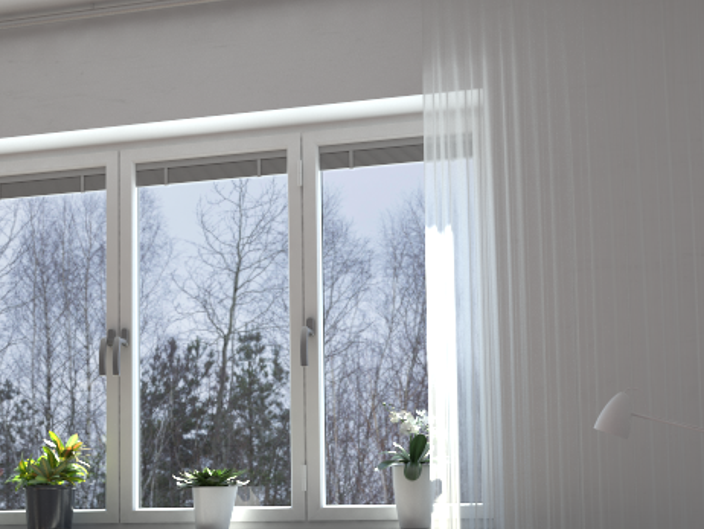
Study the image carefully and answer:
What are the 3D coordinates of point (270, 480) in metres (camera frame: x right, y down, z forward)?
(-0.30, 0.81, 5.00)

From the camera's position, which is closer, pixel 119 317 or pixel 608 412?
pixel 608 412

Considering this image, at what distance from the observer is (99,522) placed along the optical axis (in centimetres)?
516

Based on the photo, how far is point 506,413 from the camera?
442cm

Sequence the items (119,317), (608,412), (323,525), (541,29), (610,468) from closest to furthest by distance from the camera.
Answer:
(608,412) < (610,468) < (541,29) < (323,525) < (119,317)

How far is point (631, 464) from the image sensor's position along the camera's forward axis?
426cm

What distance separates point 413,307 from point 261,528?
0.99 metres

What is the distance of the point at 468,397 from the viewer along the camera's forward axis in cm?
448

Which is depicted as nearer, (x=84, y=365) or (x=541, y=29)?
(x=541, y=29)

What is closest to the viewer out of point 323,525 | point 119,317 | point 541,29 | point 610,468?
point 610,468

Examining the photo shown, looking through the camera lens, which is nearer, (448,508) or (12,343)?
(448,508)

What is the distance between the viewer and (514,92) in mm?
4569

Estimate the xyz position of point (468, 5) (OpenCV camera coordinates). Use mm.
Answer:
(400, -881, 4674)

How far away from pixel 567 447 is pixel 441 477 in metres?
0.44

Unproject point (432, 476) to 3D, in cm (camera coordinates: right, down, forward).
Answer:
(27, 71, 449)

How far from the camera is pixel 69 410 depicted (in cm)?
532

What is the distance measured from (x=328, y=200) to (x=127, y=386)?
1.06 m

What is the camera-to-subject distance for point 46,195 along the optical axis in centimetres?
548

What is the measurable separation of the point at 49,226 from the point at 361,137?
1.35m

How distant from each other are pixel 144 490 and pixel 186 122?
1402 millimetres

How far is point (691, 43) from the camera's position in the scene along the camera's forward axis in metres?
4.40

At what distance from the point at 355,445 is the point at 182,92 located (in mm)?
1452

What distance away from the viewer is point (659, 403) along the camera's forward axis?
14.0 ft
